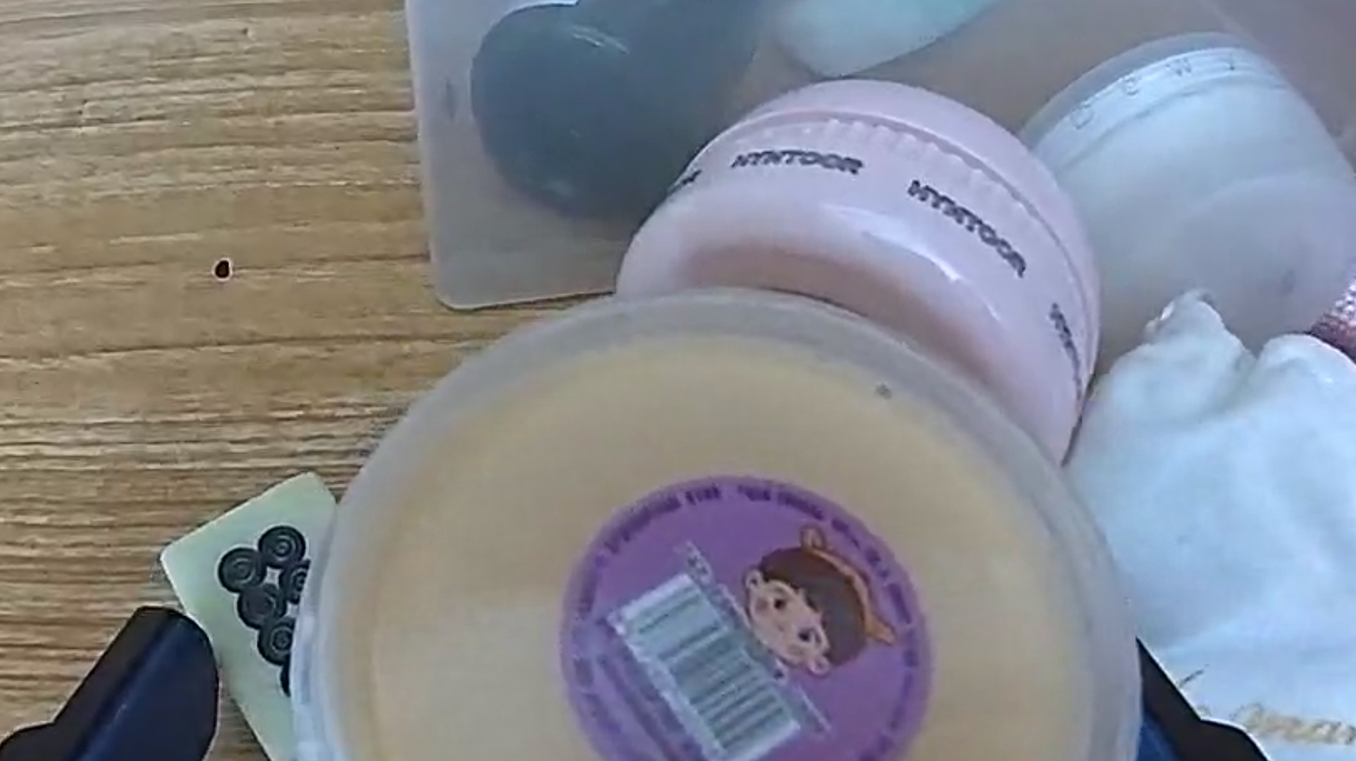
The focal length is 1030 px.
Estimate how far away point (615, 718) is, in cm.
7.0
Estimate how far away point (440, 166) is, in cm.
13.6
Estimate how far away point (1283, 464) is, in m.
0.101
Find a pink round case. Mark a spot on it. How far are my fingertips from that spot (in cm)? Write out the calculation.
Where the fingertips would meet: pixel (626, 599), depth ≈ 13.1 cm
Pink round case: pixel (892, 206), depth ≈ 10.5 cm
Forward = object depth − fingertip depth = 10.5 − 13.1 = -2.6 cm
Right of the fingertips ≈ 2.8 cm
Down from the fingertips ≈ -4.8 cm
Straight-line distance = √(forward² + right² + down²) = √((-2.6)² + 2.8² + (-4.8)²) = 6.1 cm
